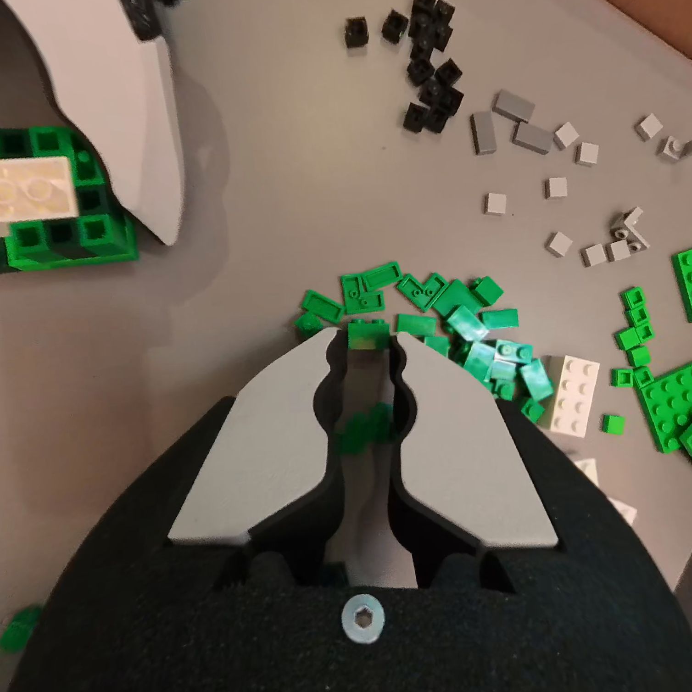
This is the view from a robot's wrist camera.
What is the depth value of the small green brick located at (x=369, y=331)? Answer: 13.9 cm
how far away is the surface at (x=356, y=241) from the camera in this shot Answer: 15.3 cm
Would you say the surface at (x=622, y=158) sits under 7 cm away from the camera? Answer: nope
